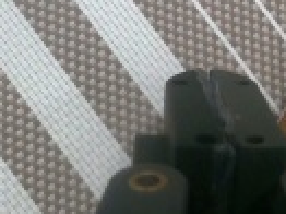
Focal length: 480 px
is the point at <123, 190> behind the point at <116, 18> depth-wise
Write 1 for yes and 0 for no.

0

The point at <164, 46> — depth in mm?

About 113 millimetres.

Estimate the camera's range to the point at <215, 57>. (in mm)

About 113 millimetres.

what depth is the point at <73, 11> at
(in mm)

About 113 millimetres.

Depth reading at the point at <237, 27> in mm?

About 115 millimetres.

